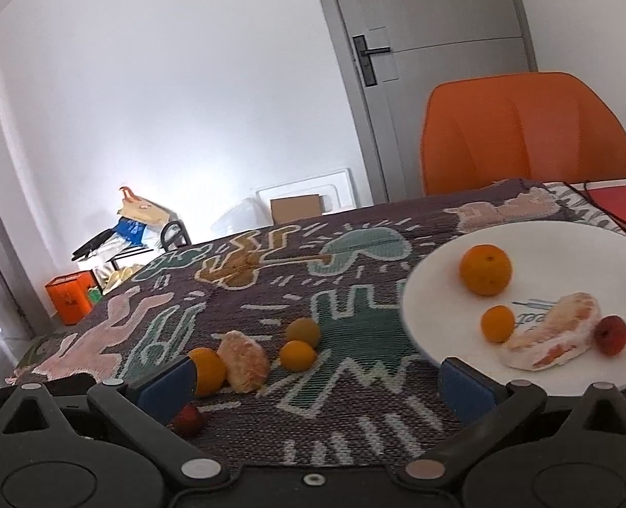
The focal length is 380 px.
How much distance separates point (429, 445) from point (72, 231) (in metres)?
2.613

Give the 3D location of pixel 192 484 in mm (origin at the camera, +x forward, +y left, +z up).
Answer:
(50, 19, -36)

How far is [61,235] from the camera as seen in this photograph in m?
2.213

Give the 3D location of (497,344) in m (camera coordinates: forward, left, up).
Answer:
(0.232, -0.125, -0.061)

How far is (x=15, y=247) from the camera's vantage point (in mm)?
2107

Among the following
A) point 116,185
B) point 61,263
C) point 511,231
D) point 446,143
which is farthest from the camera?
point 61,263

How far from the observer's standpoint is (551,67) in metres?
1.223

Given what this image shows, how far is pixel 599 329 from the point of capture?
0.614 ft

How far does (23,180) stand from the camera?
6.804ft

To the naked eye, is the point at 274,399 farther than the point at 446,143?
No

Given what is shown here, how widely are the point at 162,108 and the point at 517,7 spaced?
5.825ft

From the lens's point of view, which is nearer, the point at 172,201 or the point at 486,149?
the point at 486,149

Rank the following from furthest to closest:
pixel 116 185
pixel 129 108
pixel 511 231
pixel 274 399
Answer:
pixel 116 185 > pixel 129 108 > pixel 511 231 > pixel 274 399

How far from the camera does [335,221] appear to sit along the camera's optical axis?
544mm

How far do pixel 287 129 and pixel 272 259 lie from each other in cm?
137.5

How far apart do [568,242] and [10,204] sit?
295.9cm

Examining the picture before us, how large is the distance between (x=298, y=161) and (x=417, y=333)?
1626 mm

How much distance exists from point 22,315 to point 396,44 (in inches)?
121.23

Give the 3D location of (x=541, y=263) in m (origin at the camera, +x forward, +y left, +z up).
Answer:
(0.281, -0.192, -0.007)

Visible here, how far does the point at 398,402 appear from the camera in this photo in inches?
8.59

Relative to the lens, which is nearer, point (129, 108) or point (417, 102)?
point (417, 102)

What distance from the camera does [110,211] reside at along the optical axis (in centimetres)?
206.9

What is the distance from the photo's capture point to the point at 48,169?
2.003 meters
